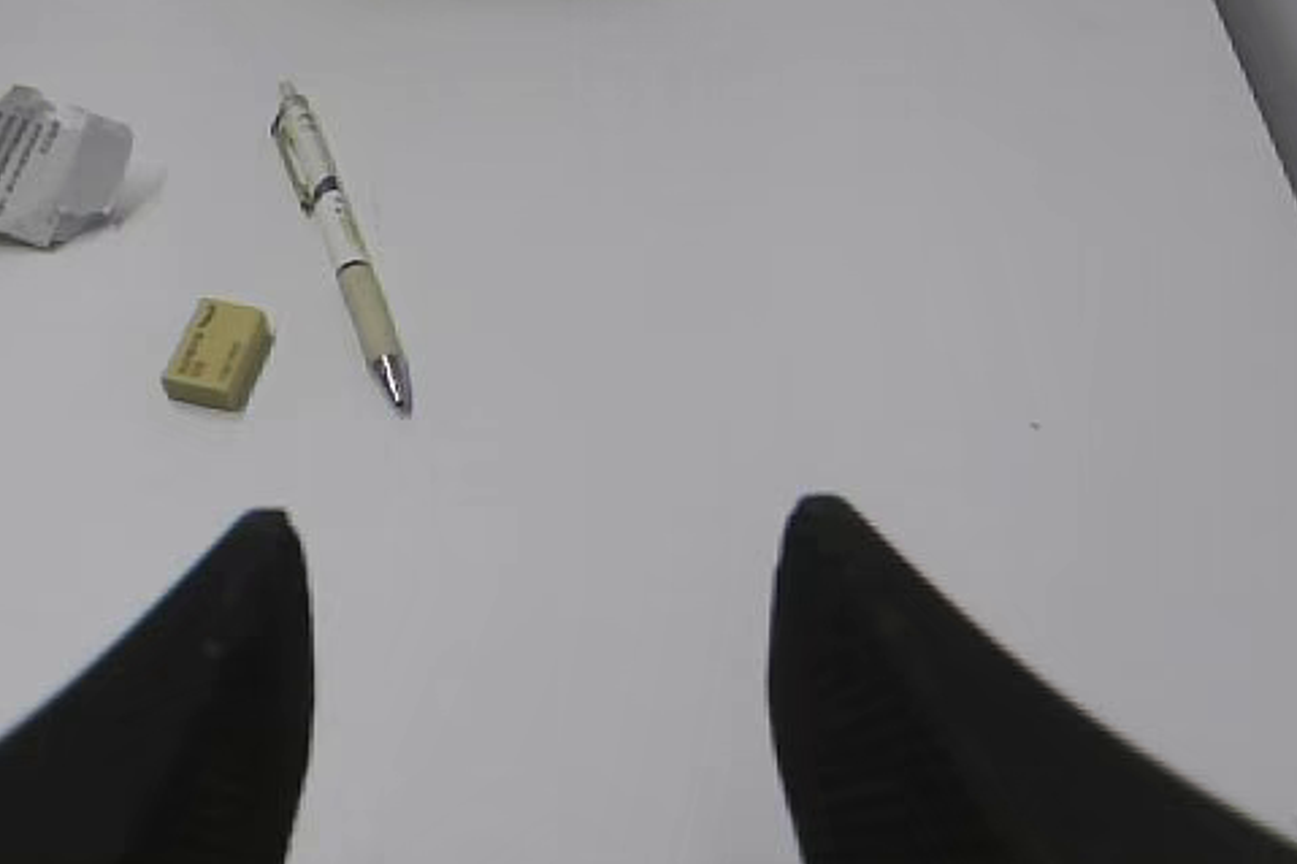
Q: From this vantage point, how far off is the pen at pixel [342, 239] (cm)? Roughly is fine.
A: 43 cm
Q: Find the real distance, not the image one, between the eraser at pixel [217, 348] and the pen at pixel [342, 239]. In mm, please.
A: 57 mm
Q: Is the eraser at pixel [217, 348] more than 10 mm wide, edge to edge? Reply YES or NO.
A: YES
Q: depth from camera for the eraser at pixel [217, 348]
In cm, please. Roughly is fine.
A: 40 cm
